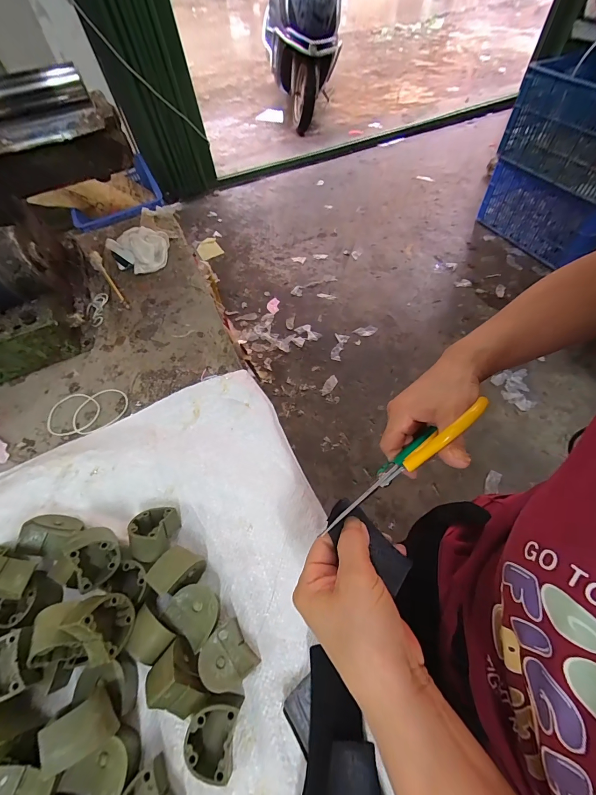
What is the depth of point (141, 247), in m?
0.588
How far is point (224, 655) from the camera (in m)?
0.274
